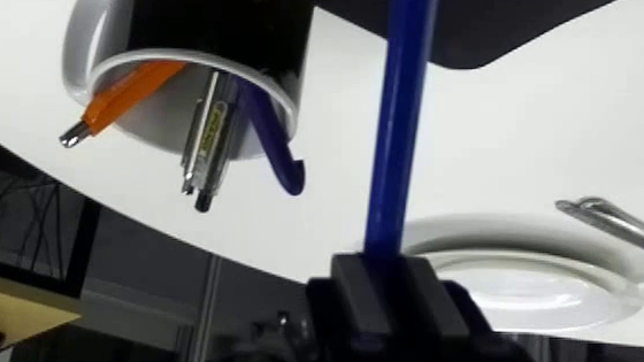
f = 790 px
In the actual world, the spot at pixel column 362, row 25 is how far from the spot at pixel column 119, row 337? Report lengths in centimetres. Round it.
Around 406cm.
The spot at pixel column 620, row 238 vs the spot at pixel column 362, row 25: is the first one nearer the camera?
No.
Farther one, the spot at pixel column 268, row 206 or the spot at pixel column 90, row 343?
The spot at pixel column 90, row 343.
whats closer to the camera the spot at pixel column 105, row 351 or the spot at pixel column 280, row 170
The spot at pixel column 280, row 170.
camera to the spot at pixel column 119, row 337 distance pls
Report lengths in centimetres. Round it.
Around 420cm.
